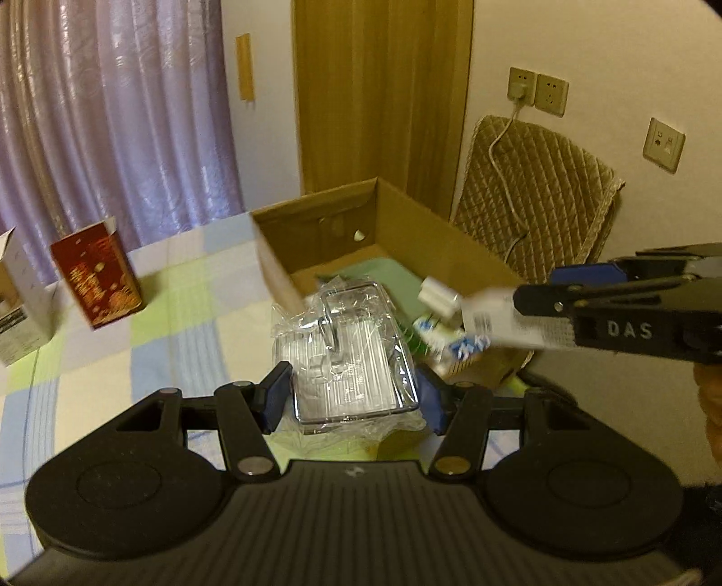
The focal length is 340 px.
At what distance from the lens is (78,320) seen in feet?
1.477

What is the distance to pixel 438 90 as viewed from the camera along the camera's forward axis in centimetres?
76.3

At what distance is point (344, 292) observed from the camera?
167 mm

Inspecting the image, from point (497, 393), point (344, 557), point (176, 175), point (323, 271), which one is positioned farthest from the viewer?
point (176, 175)

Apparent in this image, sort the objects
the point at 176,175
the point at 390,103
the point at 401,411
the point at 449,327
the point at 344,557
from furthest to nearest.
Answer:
1. the point at 176,175
2. the point at 390,103
3. the point at 449,327
4. the point at 401,411
5. the point at 344,557

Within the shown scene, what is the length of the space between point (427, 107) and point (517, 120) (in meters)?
0.239

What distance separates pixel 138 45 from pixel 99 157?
505 millimetres

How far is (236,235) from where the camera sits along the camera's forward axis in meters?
0.636

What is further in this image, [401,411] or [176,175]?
[176,175]

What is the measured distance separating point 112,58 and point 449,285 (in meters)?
1.478

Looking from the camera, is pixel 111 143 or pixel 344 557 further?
pixel 111 143

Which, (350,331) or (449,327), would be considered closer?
(350,331)

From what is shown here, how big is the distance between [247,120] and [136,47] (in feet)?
2.154

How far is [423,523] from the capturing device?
0.045 metres

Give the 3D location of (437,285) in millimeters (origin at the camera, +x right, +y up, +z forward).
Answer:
(101, 3, 402)

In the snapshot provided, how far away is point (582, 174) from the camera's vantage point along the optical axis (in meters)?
0.560

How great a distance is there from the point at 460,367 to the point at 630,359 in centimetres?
72.1

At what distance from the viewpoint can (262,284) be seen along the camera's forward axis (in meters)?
0.529

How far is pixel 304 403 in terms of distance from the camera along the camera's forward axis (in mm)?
136

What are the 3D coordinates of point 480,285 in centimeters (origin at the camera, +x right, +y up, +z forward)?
(15.5, 0.3, 39.5)

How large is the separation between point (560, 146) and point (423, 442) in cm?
66.8

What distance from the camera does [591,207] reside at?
0.557m

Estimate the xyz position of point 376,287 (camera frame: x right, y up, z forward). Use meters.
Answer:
(0.011, 0.000, 0.167)
